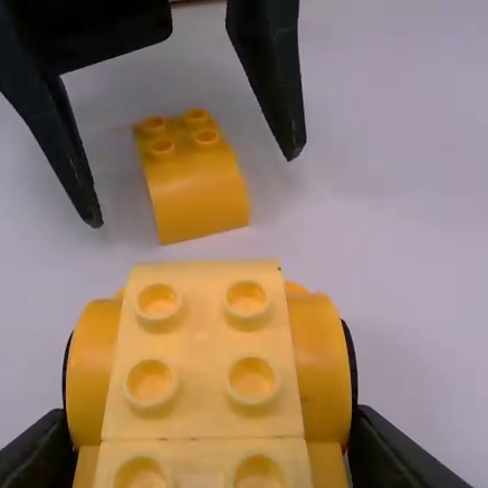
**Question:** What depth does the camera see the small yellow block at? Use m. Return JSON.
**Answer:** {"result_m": 0.150}

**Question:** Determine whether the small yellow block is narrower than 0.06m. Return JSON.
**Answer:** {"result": true}

